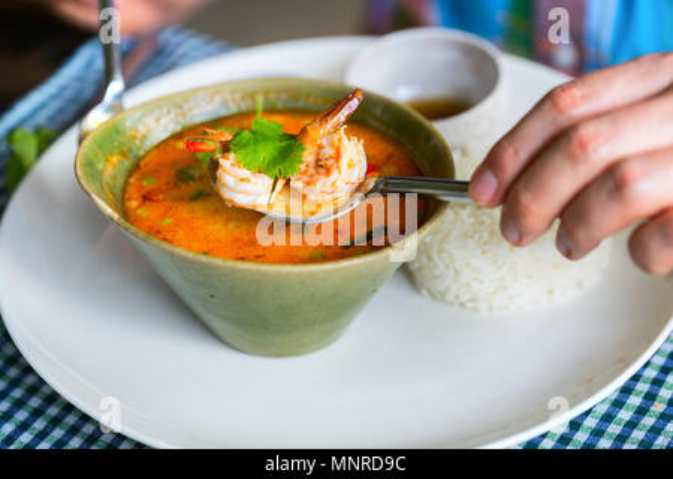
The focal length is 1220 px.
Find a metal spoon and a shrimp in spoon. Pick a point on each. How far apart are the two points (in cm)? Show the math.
Metal spoon: pixel (373, 189), depth ~ 45.3 cm
Shrimp in spoon: pixel (331, 154), depth ~ 44.1 cm
Difference across the image ~ 2.0 cm
Depth difference = 45.3 - 44.1 = 1.2 cm
Straight-line distance = sqrt(difference across the image**2 + depth difference**2) = sqrt(2.0**2 + 1.2**2) = 2.3 cm
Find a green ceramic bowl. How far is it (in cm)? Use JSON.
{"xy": [252, 285], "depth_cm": 42.8}
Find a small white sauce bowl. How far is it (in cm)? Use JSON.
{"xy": [437, 78], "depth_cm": 61.5}
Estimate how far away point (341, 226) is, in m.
0.46
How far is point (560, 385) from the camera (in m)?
0.45
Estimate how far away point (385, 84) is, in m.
0.61
